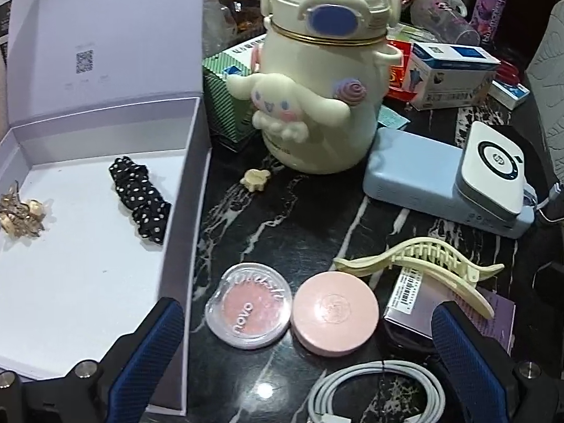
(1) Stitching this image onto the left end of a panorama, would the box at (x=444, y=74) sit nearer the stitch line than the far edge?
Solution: yes
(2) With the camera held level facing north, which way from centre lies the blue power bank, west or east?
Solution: east
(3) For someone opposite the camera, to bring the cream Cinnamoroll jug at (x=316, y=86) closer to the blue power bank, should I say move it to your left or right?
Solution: left
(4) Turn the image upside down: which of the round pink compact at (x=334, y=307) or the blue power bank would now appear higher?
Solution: the round pink compact
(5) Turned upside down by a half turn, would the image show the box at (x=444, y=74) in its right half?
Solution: no
